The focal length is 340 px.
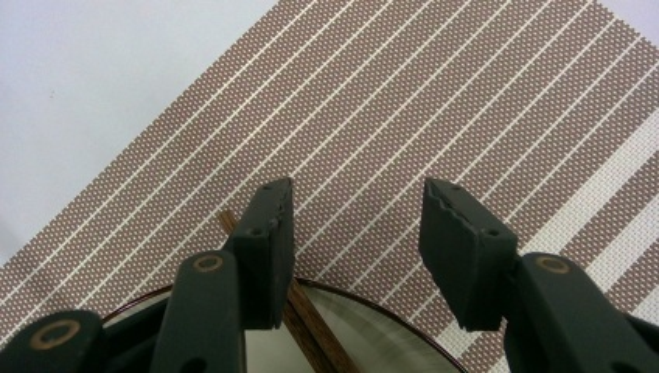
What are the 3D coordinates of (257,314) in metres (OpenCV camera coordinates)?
(-0.016, 0.029, 0.075)

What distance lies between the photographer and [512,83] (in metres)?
0.145

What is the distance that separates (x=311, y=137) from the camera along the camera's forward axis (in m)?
0.147

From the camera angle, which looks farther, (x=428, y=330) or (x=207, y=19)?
(x=207, y=19)

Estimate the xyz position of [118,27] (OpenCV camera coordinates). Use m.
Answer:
(-0.099, -0.075, 0.159)

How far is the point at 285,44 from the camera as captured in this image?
0.153m

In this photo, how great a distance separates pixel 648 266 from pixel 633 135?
53mm

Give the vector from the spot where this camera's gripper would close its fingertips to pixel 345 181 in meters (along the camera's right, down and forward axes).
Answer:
(-0.001, -0.008, 0.032)

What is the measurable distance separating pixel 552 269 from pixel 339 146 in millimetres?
96

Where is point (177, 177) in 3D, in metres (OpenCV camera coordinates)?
(-0.066, -0.003, 0.149)

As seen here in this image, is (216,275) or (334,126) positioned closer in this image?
(216,275)

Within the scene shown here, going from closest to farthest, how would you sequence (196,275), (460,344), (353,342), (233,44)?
(196,275) < (353,342) < (460,344) < (233,44)

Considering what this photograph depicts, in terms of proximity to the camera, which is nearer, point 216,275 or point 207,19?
point 216,275

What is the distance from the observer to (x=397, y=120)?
146mm

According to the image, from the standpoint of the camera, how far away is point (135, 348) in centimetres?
6.1

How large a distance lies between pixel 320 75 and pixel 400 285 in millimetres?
96

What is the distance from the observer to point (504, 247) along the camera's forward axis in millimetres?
70

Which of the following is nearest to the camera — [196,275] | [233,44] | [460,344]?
[196,275]

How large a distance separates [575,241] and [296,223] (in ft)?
0.376

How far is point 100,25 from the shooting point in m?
0.160

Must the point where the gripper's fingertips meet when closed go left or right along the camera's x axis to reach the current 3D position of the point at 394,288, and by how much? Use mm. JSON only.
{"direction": "right", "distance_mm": 18}

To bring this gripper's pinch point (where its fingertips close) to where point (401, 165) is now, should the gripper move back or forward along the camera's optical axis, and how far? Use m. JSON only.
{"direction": "forward", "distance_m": 0.031}

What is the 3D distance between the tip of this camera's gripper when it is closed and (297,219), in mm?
39

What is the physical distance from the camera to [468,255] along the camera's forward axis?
2.89 inches

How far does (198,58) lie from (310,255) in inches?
4.06

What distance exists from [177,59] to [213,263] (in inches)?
4.85

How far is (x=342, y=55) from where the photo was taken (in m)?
0.151
